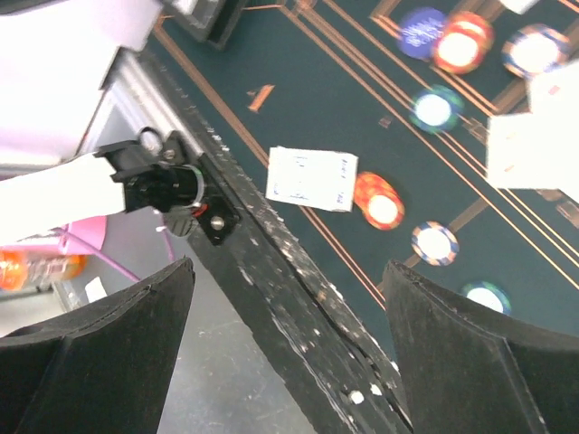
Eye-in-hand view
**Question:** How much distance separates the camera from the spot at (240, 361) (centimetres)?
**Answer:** That's 53.6 centimetres.

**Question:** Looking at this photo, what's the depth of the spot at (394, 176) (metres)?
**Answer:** Roughly 0.389 metres from the viewpoint.

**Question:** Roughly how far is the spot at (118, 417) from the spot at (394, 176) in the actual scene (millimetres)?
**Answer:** Approximately 355 millimetres.

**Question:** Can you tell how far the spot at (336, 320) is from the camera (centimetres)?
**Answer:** Close to 44.8 centimetres.

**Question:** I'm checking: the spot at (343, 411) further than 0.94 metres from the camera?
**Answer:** no

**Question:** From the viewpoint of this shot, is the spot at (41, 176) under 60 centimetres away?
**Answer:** yes

